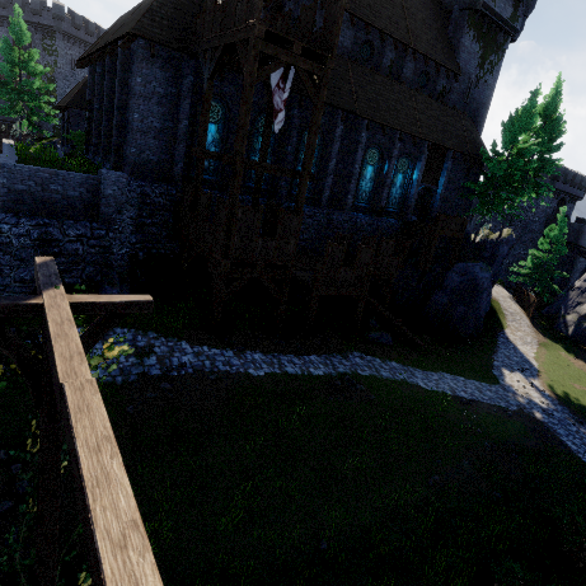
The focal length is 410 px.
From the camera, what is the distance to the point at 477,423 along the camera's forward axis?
18.1m

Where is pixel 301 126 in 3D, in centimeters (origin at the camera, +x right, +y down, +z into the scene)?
(63, -952, 2325)

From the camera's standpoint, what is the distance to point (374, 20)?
26165mm

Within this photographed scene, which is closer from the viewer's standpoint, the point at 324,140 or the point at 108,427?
the point at 108,427

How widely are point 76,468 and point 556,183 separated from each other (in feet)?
205

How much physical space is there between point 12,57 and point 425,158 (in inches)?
1182

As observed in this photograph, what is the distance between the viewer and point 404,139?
27.4 m

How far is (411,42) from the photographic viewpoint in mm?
28036

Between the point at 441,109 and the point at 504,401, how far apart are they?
21.6 m

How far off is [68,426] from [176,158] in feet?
61.1

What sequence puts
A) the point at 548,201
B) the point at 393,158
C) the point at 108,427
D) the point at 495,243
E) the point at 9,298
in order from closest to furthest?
1. the point at 108,427
2. the point at 9,298
3. the point at 393,158
4. the point at 495,243
5. the point at 548,201

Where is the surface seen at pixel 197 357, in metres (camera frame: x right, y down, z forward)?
(-3.28, 2.30, 14.90)

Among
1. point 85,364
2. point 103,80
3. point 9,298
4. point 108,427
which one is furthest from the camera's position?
point 103,80

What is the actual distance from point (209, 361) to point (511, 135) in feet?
89.0

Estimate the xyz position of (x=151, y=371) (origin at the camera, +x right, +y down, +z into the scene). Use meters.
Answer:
(-4.48, 2.56, 13.84)

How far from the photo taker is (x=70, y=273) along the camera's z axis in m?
18.4

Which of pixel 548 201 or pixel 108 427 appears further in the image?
pixel 548 201

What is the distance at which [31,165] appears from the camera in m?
17.6

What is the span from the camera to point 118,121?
20.4 metres

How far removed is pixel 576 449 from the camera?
18.5 m

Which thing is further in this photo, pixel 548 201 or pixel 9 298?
pixel 548 201

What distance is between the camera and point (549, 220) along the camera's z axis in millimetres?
53169

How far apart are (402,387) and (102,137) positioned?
67.0ft
